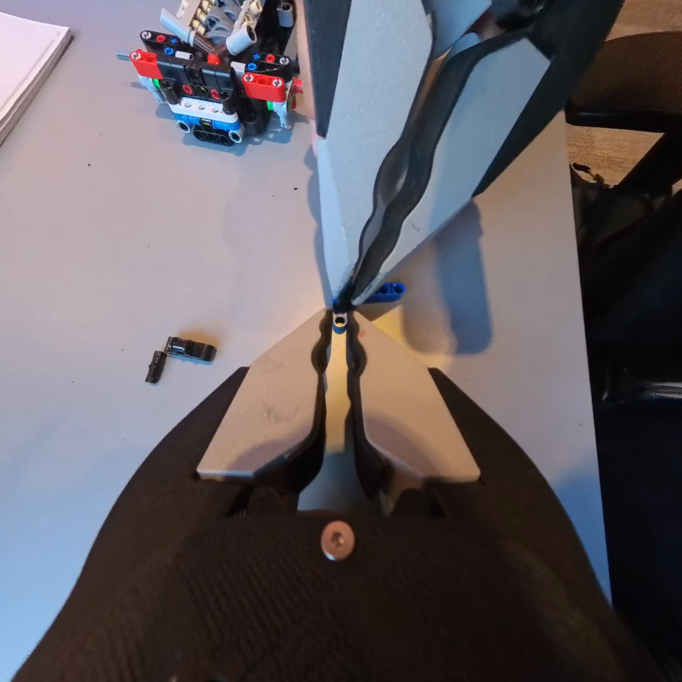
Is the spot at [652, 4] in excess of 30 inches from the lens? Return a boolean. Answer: true
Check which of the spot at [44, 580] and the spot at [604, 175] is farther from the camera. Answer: spot at [604, 175]
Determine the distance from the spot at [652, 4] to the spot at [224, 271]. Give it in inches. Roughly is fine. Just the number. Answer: 85
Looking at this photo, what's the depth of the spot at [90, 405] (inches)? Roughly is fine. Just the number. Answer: 6
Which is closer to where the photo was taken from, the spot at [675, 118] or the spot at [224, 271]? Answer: spot at [224, 271]
